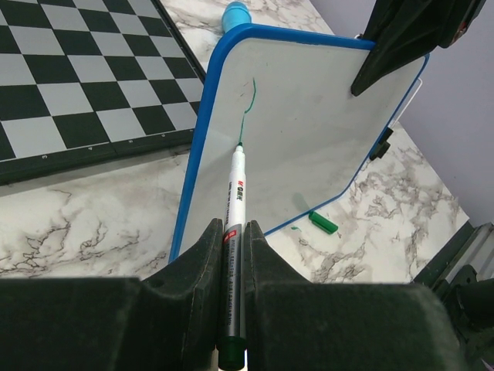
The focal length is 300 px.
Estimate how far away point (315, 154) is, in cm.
28.9
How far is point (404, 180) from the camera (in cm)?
58.1
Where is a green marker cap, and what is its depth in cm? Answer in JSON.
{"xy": [318, 219], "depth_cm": 39.2}
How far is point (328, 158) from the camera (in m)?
0.318
